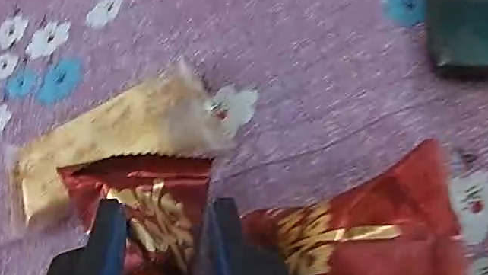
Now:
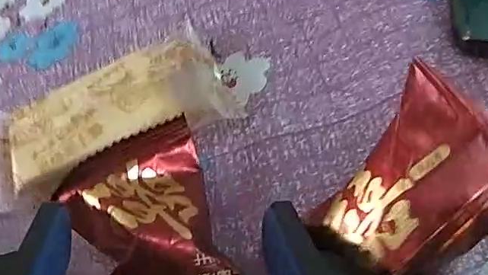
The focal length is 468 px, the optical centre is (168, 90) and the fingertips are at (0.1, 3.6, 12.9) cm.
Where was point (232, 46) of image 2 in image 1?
[223, 79]
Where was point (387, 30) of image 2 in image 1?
[367, 58]
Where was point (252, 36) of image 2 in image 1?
[241, 70]
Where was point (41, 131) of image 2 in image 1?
[49, 164]
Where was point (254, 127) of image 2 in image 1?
[242, 156]
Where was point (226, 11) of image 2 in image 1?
[217, 46]
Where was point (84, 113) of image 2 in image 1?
[88, 147]
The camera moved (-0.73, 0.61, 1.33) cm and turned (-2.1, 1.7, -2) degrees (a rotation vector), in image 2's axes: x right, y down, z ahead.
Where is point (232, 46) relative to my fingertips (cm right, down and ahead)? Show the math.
Match in image 1: (223, 79)
Lens distortion: small
With the camera's turn undone = (223, 79) rotated by (2.1, -1.7, 2) degrees = (210, 64)
Shift in x = 210 − 232 = -22 px
Pixels from centre = 210 − 168 = 42 px
Depth = (focal length × move right − pixels from centre × move ahead) / shift = (468 × (-0.73) − 42 × 1.33) / (-22) = (-341.64 − 55.86) / (-22) = -397.5 / (-22) = 18.1 cm
Right of the camera = (x − centre x) × depth / focal length = (232 − 168) × 18.1 / 468 = 2.5 cm
Down from the camera = (y − centre y) × depth / focal length = (46 − 90) × 18.1 / 468 = -1.7 cm
Offset = (right, down, depth) − fingertips = (2.5, -1.7, 18.1) − (0.1, 3.6, 12.9) = (2.4, -5.3, 5.2) cm
Between the fingers? no
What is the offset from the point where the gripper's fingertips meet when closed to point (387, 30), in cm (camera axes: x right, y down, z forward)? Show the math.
Match in image 1: (367, 58)
Lens distortion: too large to triangulate
Estimated depth ≈ 14.9 cm
Right of the camera ≈ 7.6 cm
Down from the camera ≈ -2.1 cm
Offset = (right, down, depth) − fingertips = (7.6, -2.1, 14.9) − (0.1, 3.6, 12.9) = (7.5, -5.7, 2.0) cm
Between the fingers? no
